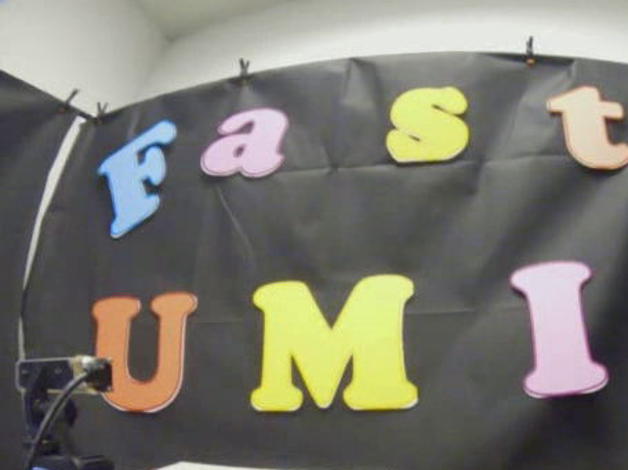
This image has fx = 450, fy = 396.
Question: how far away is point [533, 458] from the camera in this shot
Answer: 63.1 cm

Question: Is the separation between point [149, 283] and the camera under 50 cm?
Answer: nope

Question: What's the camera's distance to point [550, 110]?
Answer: 95.4 cm

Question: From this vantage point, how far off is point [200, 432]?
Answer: 86.6 cm

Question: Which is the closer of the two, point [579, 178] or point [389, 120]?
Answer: point [579, 178]

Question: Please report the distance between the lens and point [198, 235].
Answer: 107.1 cm

